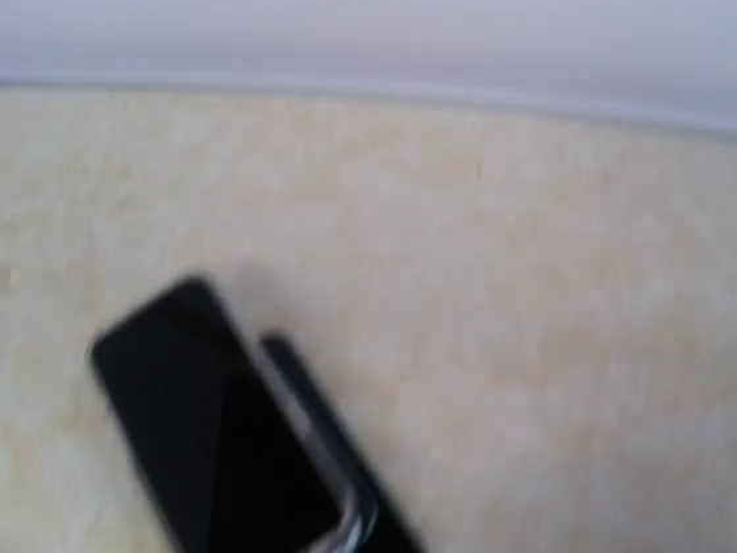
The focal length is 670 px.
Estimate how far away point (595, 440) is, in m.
0.321
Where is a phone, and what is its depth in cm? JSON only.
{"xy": [261, 510], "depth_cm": 25.8}
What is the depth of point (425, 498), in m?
0.303
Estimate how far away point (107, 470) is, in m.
0.307
